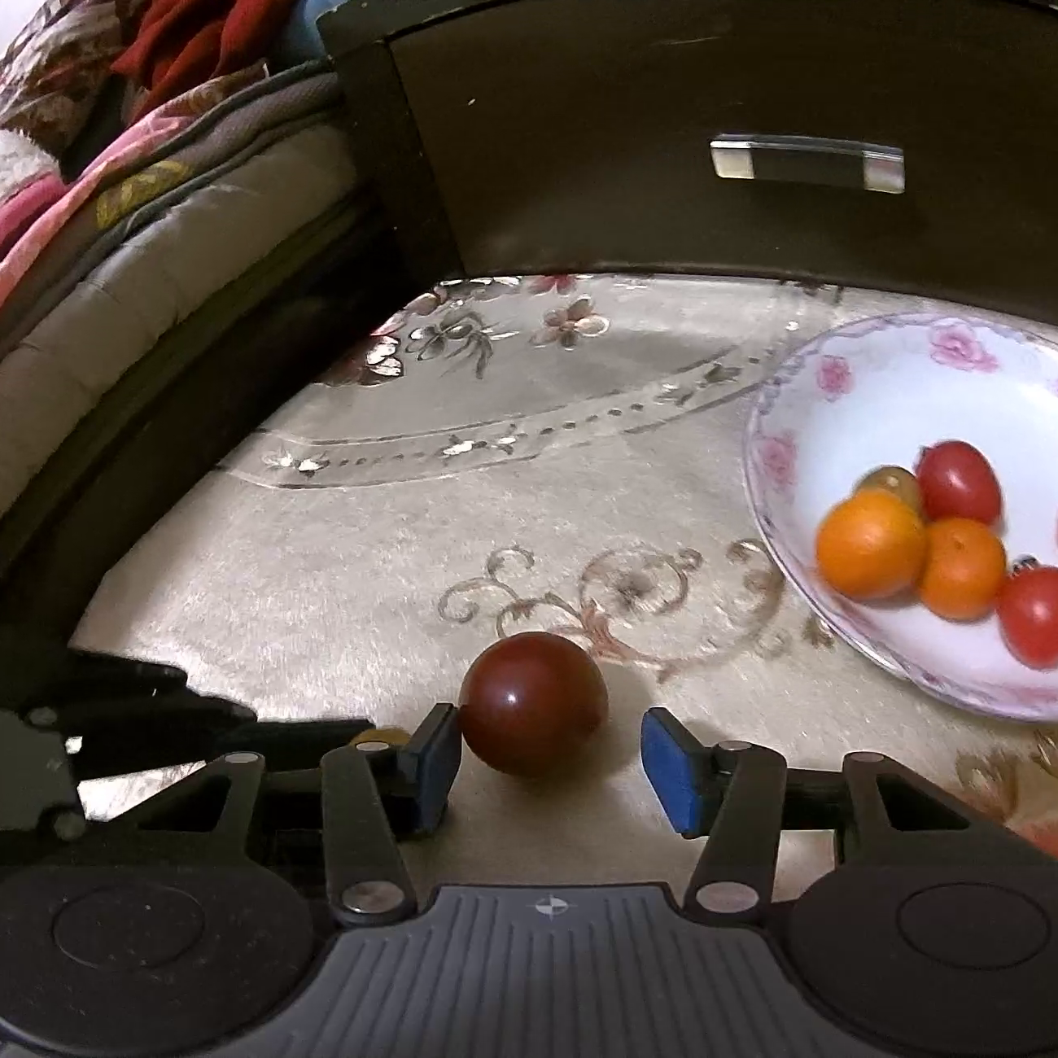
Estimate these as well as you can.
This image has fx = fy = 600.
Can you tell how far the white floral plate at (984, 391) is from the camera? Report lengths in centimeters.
19.4 cm
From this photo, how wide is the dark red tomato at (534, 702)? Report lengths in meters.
0.032 m
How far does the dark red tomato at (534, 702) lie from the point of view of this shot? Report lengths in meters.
0.129 m
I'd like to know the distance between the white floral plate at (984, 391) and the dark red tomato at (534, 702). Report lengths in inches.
8.6 in
